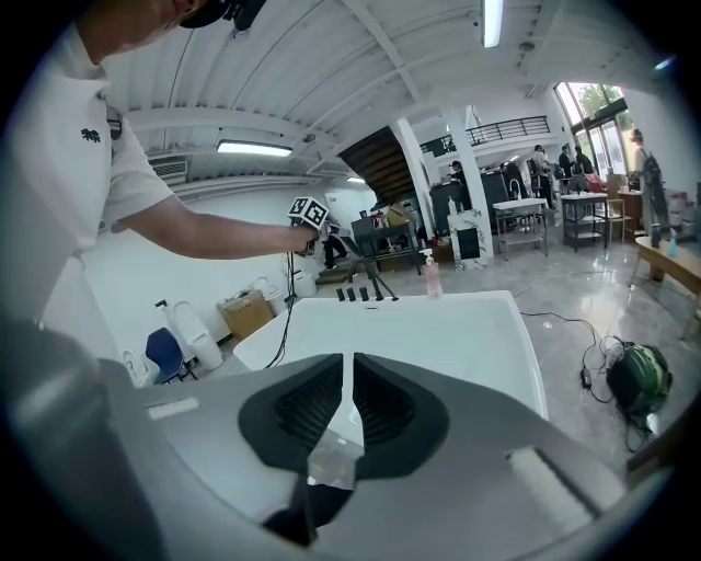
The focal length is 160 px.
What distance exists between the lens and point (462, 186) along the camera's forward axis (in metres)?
2.248

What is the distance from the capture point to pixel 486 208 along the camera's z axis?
1.948 metres

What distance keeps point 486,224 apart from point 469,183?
0.662m

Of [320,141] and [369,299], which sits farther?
[320,141]

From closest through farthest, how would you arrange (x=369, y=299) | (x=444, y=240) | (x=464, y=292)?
(x=369, y=299) → (x=464, y=292) → (x=444, y=240)

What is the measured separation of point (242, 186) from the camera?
2.614 meters

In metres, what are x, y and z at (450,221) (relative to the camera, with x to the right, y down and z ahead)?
(1.366, -0.706, 2.010)

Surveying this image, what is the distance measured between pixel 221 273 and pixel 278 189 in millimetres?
2266

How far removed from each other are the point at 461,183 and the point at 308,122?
2.681 m

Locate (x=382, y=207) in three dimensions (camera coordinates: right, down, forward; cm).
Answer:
(77.0, -158.1, 377.9)

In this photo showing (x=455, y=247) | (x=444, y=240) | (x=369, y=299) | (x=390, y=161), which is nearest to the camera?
(x=369, y=299)

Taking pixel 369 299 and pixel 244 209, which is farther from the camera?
pixel 244 209

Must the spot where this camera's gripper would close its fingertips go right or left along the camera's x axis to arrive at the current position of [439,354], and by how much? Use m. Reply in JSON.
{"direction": "right", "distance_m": 0.345}

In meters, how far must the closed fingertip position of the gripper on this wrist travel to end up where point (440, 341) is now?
0.629

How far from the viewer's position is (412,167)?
2552mm

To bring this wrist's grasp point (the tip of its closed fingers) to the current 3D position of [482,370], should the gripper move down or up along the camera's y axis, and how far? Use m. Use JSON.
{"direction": "down", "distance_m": 0.264}

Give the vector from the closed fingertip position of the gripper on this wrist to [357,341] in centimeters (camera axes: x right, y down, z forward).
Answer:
(4.2, 28.4, 68.1)

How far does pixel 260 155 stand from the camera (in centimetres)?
237.1

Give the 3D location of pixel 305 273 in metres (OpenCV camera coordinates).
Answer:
(-1.010, -0.004, 3.590)

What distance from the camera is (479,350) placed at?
46.9cm

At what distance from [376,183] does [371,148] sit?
1103mm

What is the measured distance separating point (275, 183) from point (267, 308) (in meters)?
2.629

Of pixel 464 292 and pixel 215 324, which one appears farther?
pixel 215 324

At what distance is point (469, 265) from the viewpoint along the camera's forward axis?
206.0cm

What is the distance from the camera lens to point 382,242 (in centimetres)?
334.5

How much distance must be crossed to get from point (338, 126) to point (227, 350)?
4.170 metres

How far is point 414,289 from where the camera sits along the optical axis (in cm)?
215.3
